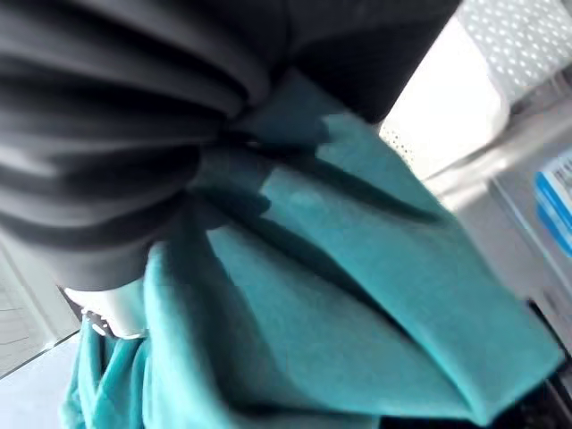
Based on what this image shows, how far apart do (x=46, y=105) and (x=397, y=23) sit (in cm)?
6.2

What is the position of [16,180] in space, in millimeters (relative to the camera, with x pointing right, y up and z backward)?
(-48, 8, -49)

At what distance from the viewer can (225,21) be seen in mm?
41

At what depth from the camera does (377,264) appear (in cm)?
6.9

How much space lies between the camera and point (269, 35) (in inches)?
1.86

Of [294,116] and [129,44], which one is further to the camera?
[294,116]

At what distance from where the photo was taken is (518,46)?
0.232 meters

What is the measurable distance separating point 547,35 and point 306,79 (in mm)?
319

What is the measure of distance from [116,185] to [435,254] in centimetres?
7.4

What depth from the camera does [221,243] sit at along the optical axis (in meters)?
0.074

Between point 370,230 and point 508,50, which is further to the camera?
point 508,50

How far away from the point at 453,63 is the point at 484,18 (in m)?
0.059

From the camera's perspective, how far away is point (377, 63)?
0.060 m

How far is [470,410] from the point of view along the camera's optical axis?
0.063 meters

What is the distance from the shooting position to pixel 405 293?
2.66 inches

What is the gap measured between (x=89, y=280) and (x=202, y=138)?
0.158ft

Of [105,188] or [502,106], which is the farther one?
[502,106]

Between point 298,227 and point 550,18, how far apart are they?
0.333 metres

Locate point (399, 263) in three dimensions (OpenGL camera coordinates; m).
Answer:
(0.030, -0.010, -0.068)

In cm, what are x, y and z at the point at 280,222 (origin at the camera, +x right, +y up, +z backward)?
(0.0, 0.1, -7.3)

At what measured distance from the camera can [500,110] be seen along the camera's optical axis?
0.220m

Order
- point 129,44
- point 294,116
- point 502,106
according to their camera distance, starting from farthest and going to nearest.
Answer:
point 502,106, point 294,116, point 129,44

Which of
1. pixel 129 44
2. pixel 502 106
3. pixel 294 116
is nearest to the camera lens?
pixel 129 44
